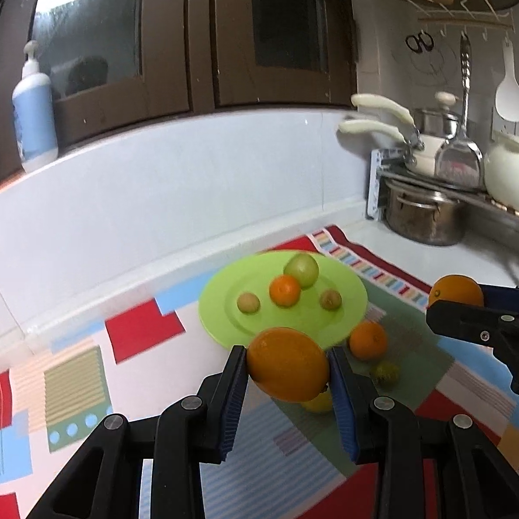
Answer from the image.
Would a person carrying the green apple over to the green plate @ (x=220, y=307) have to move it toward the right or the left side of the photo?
left

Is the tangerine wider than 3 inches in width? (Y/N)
N

